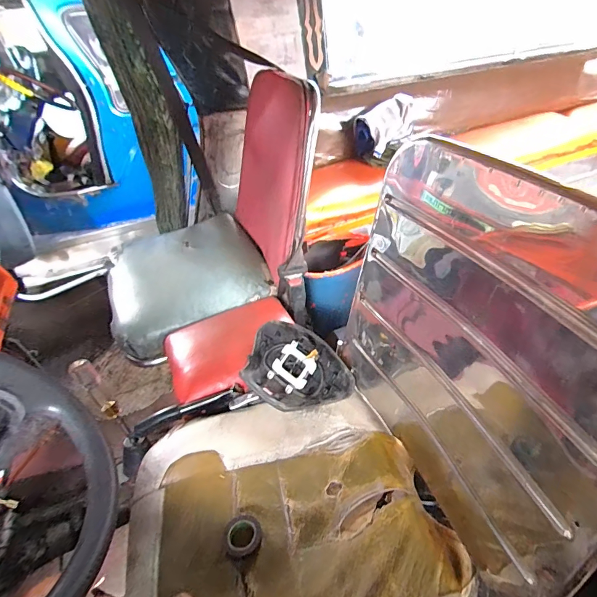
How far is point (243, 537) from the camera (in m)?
0.526
